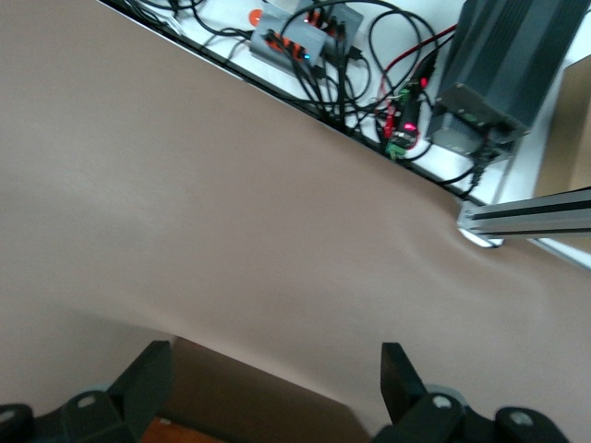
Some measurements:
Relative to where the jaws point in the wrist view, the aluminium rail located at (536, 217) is 5 cm up.
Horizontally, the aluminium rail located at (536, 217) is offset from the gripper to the right.
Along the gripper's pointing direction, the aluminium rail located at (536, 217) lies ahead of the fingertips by 24 cm.
